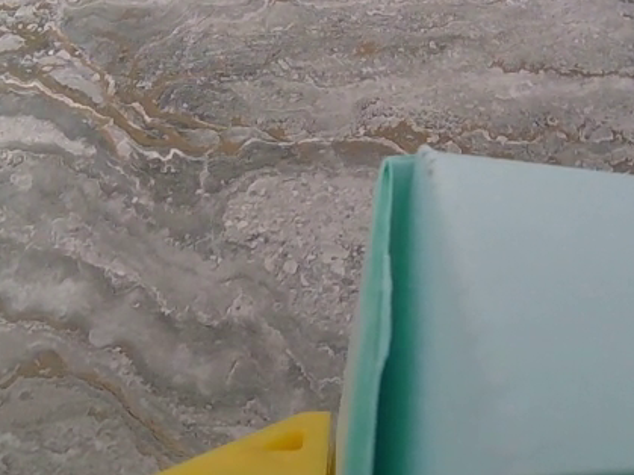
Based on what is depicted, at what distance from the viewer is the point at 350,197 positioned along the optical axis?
17.5 centimetres

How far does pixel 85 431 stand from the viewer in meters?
0.140

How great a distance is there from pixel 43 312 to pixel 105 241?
24mm

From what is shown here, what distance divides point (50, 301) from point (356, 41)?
0.129 metres

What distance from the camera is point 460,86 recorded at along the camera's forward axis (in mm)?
199

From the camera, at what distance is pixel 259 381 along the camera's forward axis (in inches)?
5.80

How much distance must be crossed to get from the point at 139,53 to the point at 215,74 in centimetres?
2.7

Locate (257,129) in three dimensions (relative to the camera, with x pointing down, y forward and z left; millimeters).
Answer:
(-34, 186, 18)

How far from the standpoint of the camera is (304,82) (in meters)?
0.197

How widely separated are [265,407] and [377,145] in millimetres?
86

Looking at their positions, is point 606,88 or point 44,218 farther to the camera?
point 606,88

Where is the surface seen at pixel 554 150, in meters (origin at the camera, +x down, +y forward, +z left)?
(-0.028, 0.186, -0.076)

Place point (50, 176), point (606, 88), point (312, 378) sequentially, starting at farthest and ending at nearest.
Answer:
point (606, 88), point (50, 176), point (312, 378)

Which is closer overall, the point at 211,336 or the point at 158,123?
the point at 211,336

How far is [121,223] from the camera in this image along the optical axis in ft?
0.551

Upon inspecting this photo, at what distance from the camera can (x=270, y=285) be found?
160 mm

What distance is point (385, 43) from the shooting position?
0.681 feet

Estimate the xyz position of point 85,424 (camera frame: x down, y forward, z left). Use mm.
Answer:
(44, 141, 54)

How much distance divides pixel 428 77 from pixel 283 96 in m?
0.050

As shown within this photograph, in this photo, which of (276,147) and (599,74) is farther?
(599,74)

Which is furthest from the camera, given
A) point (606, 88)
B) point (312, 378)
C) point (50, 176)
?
point (606, 88)

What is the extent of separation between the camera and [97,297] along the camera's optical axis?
157mm

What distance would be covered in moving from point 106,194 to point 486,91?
126mm
